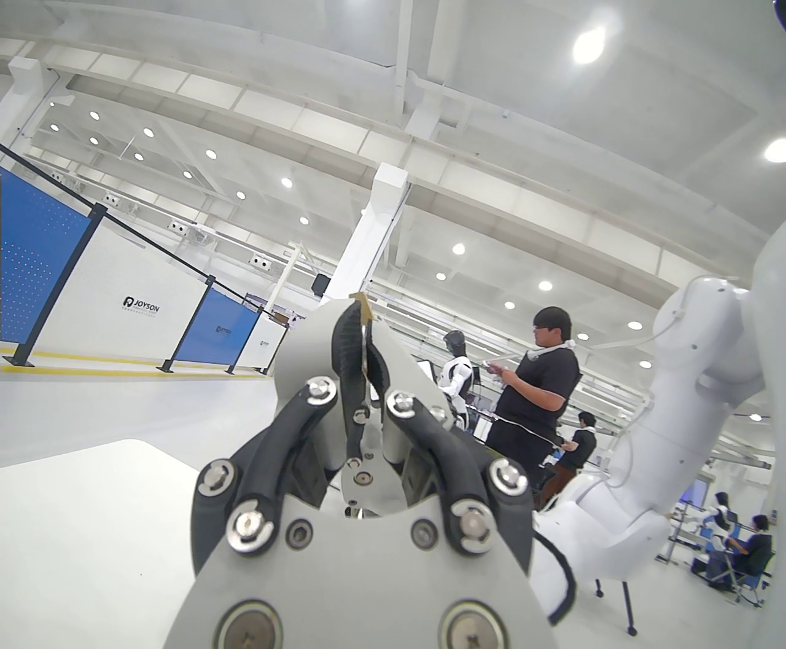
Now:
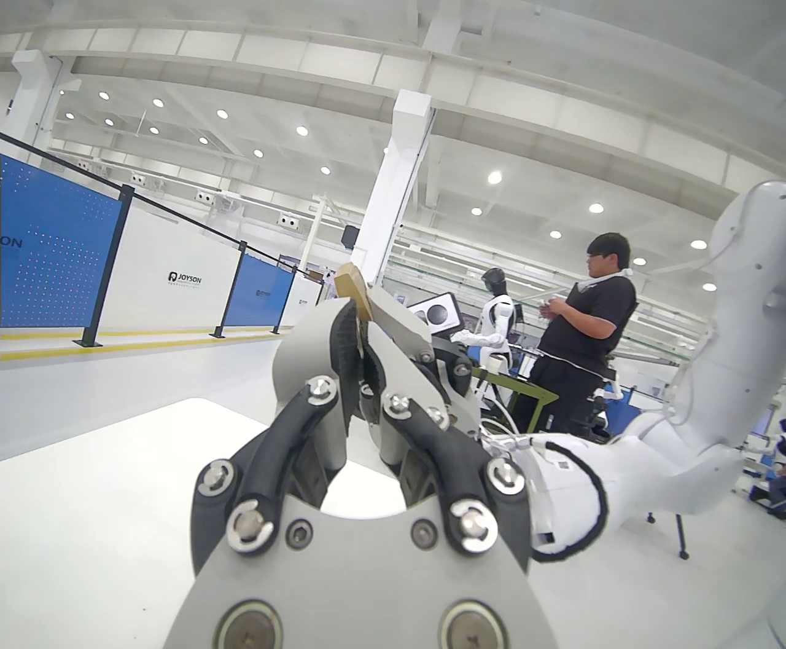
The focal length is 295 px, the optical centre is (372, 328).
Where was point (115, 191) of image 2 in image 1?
[85, 207]
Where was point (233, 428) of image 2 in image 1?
[172, 477]
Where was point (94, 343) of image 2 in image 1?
[26, 362]
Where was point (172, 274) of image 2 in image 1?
[128, 299]
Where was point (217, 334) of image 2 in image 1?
[165, 368]
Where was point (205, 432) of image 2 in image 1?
[140, 480]
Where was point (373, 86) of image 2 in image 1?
[357, 155]
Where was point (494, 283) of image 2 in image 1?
[455, 344]
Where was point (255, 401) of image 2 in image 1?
[196, 447]
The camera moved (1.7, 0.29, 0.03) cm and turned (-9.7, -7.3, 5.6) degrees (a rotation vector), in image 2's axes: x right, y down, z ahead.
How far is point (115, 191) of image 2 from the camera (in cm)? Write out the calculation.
Same point in image 1: (85, 207)
Lens distortion: too large to triangulate
Estimated depth ≈ 188.6 cm
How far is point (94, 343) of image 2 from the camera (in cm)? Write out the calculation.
Same point in image 1: (26, 362)
Lens distortion: too large to triangulate
Estimated depth ≈ 202.8 cm
